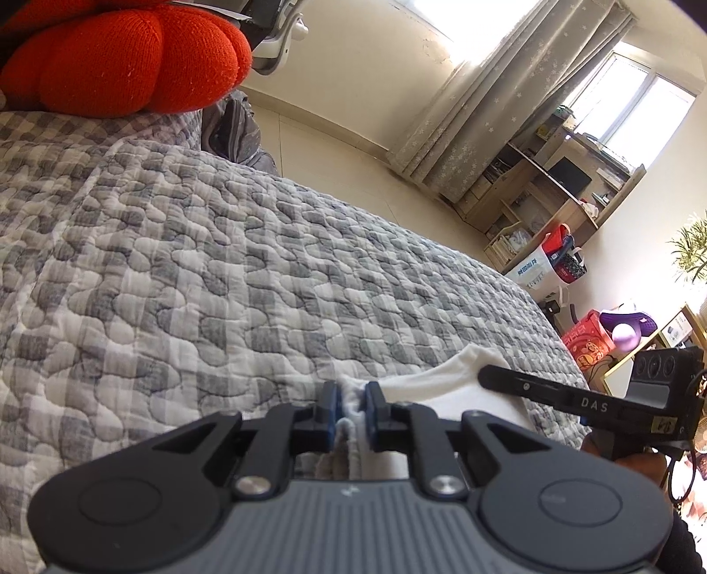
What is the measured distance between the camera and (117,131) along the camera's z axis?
23.8 centimetres

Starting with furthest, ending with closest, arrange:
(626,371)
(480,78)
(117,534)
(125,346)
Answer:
(480,78) → (626,371) → (125,346) → (117,534)

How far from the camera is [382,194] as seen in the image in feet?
5.774

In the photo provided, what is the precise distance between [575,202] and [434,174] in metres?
1.019

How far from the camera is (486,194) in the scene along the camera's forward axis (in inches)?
86.65

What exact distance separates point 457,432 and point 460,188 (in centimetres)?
250.9

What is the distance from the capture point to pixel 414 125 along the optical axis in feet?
6.440

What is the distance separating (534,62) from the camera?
4.897 feet

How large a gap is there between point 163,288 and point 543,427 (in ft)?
1.098

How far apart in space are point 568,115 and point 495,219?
1.141 metres

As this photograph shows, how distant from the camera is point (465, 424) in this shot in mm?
89

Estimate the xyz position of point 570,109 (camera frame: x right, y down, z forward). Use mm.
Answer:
(1789, -1630, 1838)

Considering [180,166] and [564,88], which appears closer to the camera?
[180,166]

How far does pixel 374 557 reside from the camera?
0.041 m

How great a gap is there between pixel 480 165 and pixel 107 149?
2.448m

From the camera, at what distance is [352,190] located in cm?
155.7

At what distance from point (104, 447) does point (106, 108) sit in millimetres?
309

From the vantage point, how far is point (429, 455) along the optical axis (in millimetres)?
72

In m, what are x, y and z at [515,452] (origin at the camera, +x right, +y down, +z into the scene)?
(0.044, 0.038, 0.074)

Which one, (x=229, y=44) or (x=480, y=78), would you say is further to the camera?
(x=480, y=78)

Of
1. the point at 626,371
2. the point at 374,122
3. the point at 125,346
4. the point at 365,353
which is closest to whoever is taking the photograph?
the point at 125,346

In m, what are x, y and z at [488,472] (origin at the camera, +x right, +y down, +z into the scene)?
(0.033, 0.038, 0.067)

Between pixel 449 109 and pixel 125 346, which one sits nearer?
pixel 125 346
